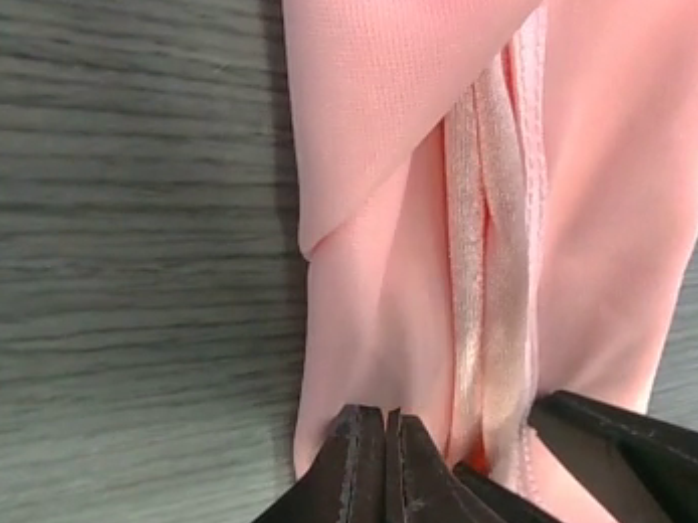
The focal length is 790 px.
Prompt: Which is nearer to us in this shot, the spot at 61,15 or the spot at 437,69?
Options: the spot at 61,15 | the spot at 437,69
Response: the spot at 61,15

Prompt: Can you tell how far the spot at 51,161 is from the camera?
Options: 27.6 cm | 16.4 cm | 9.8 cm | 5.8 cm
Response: 9.8 cm

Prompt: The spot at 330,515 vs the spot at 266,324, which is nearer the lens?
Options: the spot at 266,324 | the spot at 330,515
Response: the spot at 330,515

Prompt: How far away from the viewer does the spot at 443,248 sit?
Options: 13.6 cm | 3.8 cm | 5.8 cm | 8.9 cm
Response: 13.6 cm

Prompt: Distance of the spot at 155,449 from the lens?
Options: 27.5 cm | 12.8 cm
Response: 12.8 cm

